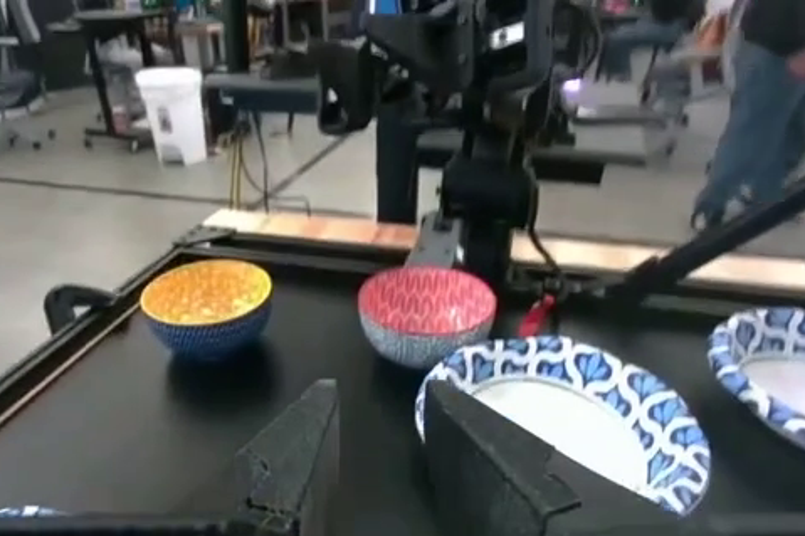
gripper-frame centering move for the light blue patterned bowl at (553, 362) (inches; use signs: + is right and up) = (6.5, -5.3)
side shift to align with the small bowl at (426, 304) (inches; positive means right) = 3.1
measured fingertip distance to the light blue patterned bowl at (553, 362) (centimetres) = 36.7
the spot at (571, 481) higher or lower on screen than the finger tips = lower
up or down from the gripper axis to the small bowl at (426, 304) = down
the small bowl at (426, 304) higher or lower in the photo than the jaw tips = higher
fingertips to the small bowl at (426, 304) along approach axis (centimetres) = 39.7
